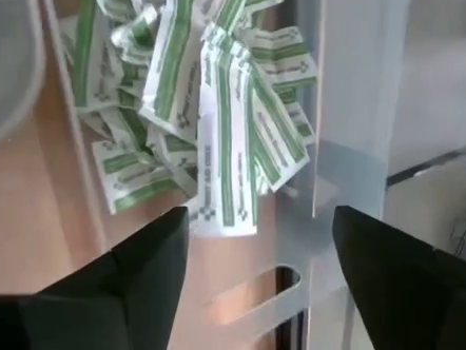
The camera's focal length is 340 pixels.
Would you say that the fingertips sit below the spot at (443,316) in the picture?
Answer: No
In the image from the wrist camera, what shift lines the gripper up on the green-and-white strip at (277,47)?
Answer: 0.5 inches to the right, 1.9 inches up
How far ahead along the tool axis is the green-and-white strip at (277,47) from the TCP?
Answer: Around 3.7 inches
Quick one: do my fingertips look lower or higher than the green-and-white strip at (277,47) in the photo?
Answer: Lower
